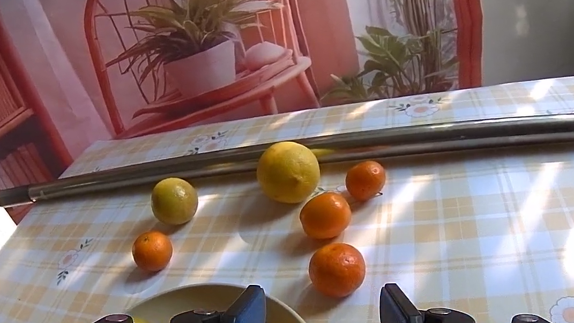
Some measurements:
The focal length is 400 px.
> What's nearer the camera in this picture, the cream ceramic plate or the long steel rod?
the cream ceramic plate
> how wide the lemon at (x=288, y=169) is?
around 2.2 inches
> What's the length of the vector from the lemon at (x=288, y=169) to the cream ceramic plate at (x=214, y=297)?
around 5.0 inches
> What distance separates the lemon at (x=288, y=169) from the camera?
around 13.4 inches
